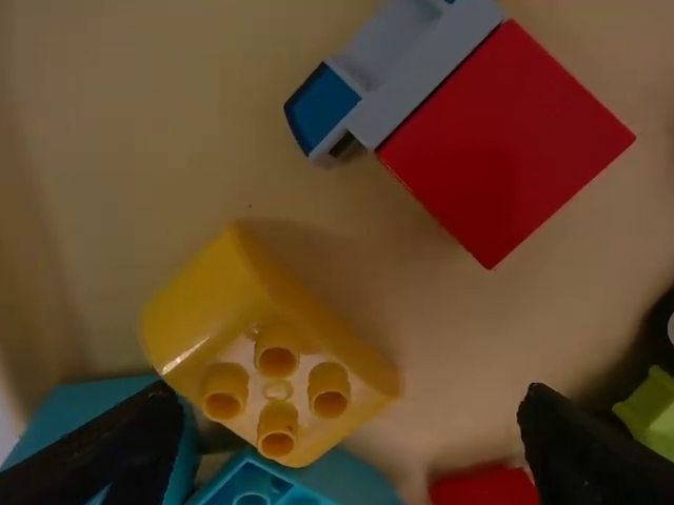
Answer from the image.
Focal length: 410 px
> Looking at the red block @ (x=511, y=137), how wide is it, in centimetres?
3.3 centimetres
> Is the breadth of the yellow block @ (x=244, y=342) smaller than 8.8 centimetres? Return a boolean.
True
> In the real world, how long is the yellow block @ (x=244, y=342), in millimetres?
57 millimetres
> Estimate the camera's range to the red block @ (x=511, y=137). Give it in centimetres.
7.2 centimetres
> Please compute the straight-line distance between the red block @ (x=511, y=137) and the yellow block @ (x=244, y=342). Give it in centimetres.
6.7 centimetres
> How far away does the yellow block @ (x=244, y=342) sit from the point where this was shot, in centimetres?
8.9 centimetres
